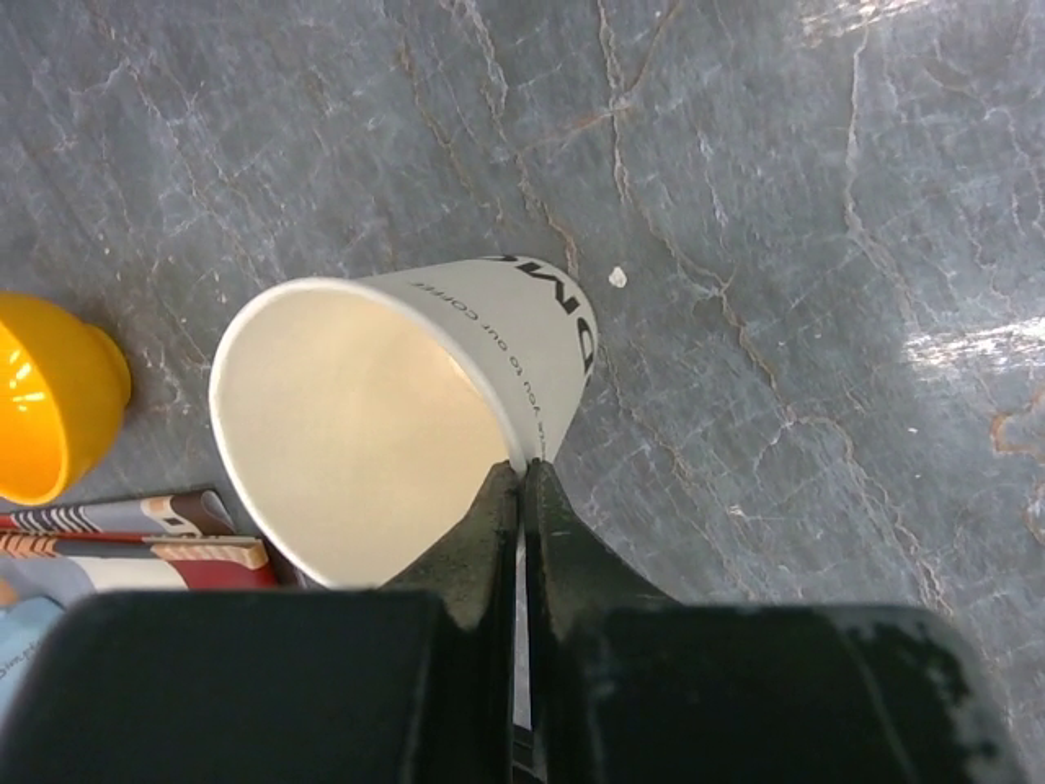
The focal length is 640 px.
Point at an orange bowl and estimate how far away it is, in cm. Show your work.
Location: (62, 371)
Edges: (65, 312), (65, 489)
Span in pixels = 489 − 312 = 177 px
True span ≈ 8.6 cm
Depth = focal length × true span / span in pixels = 640 × 8.6 / 177 = 31.1 cm
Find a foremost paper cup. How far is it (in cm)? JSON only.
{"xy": [371, 396], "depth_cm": 19.7}
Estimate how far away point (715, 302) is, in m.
0.22
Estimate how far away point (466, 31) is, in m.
0.22
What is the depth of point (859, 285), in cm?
19.9
